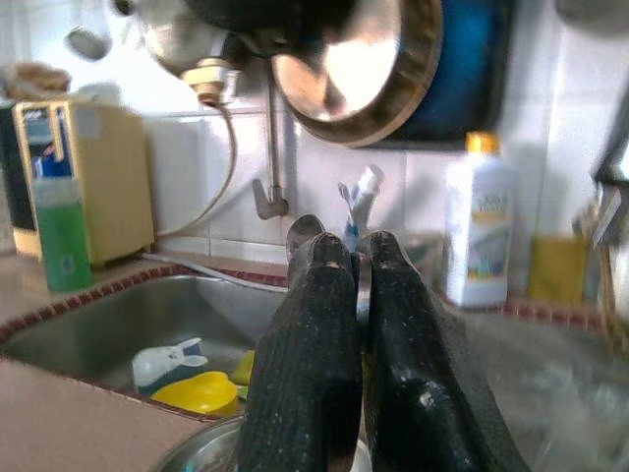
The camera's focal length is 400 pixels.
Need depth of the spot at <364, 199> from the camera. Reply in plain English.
The spot at <364, 199> lies at roughly 22.4 inches from the camera.
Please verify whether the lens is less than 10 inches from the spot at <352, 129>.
no
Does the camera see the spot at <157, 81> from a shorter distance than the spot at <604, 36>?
no
